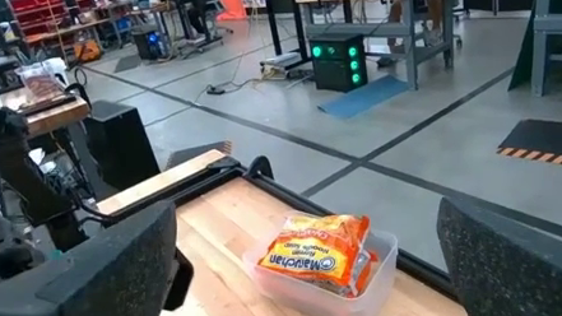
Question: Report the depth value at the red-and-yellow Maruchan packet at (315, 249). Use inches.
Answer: 20.9 in

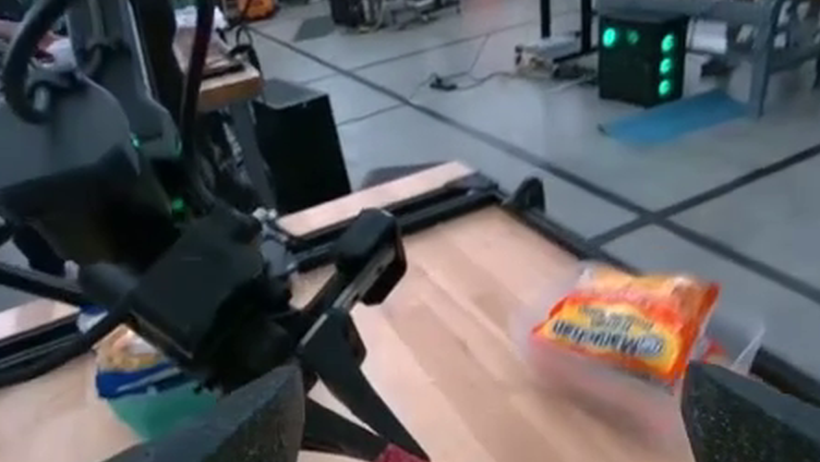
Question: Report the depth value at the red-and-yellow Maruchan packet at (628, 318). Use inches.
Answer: 19.3 in

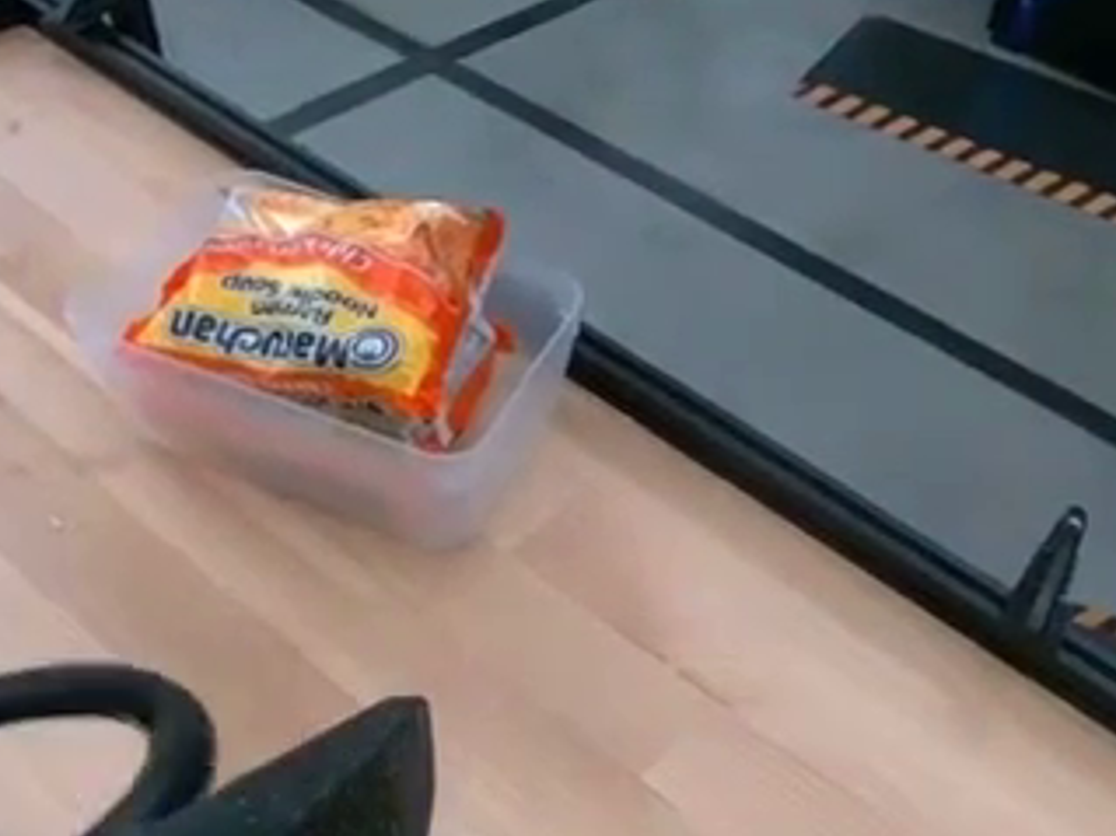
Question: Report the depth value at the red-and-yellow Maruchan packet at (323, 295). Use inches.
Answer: 17.8 in

